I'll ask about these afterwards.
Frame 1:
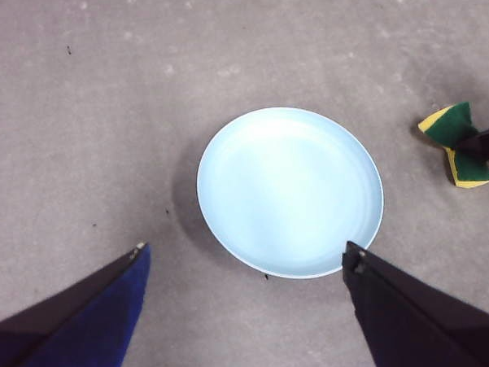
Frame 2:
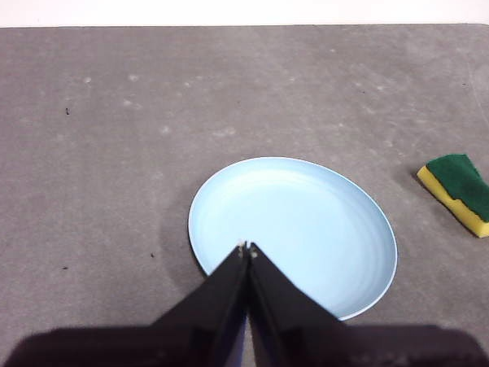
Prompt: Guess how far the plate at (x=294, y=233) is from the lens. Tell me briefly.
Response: Somewhere near 38.1 centimetres.

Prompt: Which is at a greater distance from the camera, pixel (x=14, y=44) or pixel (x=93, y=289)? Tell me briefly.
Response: Pixel (x=14, y=44) is farther.

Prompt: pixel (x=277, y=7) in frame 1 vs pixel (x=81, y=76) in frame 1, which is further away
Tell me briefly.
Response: Pixel (x=277, y=7) in frame 1 sits farther back.

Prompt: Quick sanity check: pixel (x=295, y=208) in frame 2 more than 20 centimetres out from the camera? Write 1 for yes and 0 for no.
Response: 1

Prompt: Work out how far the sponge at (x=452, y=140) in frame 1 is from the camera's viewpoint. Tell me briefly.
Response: I'd say 44.9 centimetres.

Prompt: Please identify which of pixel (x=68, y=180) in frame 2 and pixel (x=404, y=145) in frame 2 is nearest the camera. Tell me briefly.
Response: Going with pixel (x=68, y=180) in frame 2.

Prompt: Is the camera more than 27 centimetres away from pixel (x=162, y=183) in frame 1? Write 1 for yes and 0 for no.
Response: 1

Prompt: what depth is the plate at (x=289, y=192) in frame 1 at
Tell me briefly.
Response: Its depth is about 41.5 centimetres.

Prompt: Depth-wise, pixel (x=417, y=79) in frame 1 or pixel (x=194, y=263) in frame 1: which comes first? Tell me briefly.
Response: pixel (x=194, y=263) in frame 1

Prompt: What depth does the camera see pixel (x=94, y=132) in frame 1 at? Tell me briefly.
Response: I'd estimate 43.2 centimetres.

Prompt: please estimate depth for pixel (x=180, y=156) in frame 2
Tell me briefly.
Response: Approximately 45.5 centimetres.

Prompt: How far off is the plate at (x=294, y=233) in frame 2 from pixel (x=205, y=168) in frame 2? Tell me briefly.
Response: About 13.6 centimetres apart.

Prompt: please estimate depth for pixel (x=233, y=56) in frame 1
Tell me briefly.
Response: The camera is 50.7 centimetres from pixel (x=233, y=56) in frame 1.

